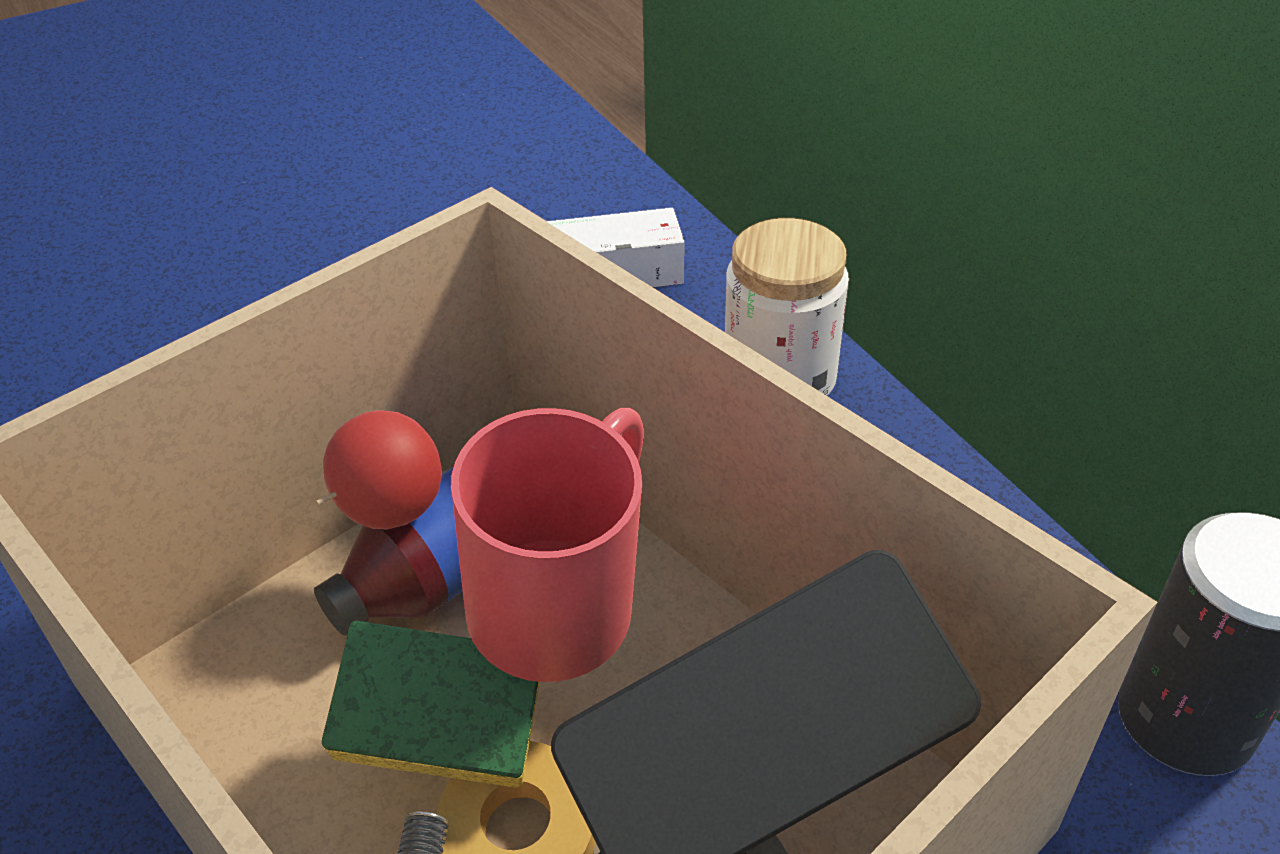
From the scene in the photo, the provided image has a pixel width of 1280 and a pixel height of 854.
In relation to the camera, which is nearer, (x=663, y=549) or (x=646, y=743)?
(x=646, y=743)

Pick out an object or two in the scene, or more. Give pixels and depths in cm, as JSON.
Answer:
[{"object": "sponge", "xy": [428, 707], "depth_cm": 53.3}]

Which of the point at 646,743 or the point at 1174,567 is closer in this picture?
the point at 646,743

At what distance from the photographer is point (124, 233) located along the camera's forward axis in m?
0.94

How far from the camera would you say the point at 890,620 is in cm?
47.3

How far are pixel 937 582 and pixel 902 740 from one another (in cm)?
8.4

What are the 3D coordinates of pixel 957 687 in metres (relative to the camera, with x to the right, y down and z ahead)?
(0.122, 0.100, 0.465)

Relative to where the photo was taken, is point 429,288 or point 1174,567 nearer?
point 1174,567

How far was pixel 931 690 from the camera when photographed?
466 mm

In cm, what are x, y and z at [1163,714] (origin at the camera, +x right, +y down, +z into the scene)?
(24.5, 13.5, 56.5)

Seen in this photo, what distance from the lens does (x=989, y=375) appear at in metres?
1.24

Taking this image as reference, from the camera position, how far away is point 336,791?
58.2cm

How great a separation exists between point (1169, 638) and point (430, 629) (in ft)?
1.21

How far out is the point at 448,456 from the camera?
73.5 centimetres

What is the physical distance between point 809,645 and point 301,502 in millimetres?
322

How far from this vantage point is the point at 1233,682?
52.7cm

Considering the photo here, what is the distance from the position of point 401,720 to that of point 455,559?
0.385 ft

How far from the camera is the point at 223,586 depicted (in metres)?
0.66
